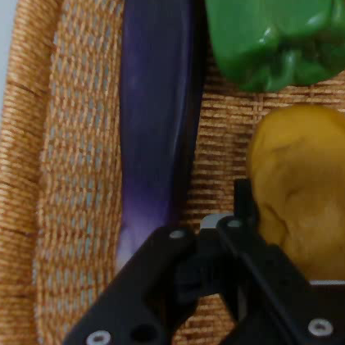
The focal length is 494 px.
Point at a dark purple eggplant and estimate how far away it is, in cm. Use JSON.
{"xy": [160, 108], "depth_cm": 23.7}
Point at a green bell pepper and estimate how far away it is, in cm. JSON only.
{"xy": [279, 17], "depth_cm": 20.4}
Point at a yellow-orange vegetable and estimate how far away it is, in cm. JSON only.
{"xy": [315, 189], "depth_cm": 16.9}
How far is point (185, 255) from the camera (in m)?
0.137
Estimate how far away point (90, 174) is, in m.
0.252
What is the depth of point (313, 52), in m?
0.218
